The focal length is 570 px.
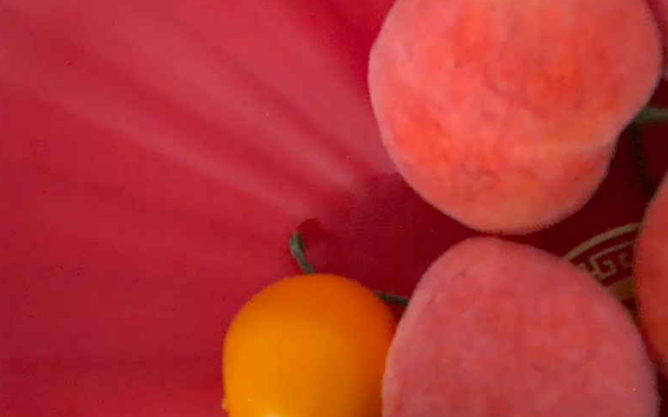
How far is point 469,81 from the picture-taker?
0.241 feet

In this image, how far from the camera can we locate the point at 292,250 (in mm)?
116

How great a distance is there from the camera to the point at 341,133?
11.4cm

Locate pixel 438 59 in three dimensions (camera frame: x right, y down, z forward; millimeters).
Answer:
(14, -18, 76)

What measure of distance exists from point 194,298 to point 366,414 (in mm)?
43

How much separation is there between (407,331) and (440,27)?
0.038 metres

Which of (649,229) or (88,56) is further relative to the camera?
(88,56)

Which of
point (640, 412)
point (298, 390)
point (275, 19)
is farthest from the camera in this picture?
point (275, 19)

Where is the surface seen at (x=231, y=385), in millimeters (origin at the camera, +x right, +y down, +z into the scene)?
(-16, 27, 93)

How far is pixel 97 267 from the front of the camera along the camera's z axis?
106 millimetres

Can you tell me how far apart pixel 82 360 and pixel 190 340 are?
18mm

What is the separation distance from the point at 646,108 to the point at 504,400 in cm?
4.7

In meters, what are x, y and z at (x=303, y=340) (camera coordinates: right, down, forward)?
(-0.004, 0.019, 0.087)

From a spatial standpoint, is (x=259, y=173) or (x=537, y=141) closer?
(x=537, y=141)

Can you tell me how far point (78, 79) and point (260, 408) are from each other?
0.059 m

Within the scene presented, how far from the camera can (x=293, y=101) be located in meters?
0.112

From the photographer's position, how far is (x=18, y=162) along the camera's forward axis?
0.102 metres

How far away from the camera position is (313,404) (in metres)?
0.084

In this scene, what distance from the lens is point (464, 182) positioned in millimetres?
79

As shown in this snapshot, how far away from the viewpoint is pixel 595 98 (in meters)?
0.071

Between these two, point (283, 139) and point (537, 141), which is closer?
point (537, 141)

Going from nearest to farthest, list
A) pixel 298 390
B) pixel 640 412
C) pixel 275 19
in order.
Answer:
pixel 640 412 → pixel 298 390 → pixel 275 19

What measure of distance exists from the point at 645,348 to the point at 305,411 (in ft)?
0.159
